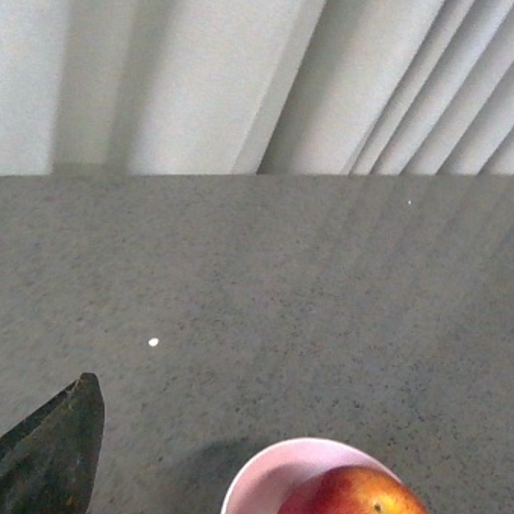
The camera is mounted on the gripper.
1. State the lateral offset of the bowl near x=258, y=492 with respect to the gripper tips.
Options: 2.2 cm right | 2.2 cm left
2.2 cm left
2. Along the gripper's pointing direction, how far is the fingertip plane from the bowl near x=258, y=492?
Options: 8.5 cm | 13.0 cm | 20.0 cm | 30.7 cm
13.0 cm
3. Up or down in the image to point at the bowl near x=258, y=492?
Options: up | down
down
